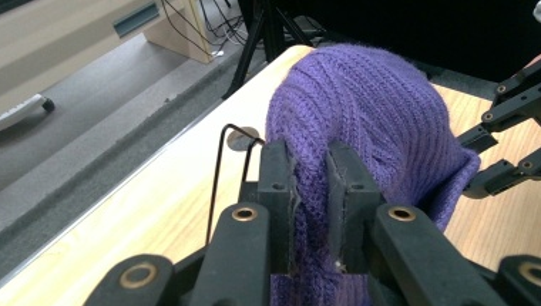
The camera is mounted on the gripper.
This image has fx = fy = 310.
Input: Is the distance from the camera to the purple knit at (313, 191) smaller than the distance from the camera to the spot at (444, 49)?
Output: Yes
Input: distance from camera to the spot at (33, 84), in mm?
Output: 1090 mm
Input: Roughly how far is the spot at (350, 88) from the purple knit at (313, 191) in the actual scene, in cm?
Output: 4.8 cm
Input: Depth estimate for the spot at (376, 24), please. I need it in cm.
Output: 132.8 cm
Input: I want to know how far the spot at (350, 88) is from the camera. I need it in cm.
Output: 12.0 cm
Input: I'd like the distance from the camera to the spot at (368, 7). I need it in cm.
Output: 130.2 cm
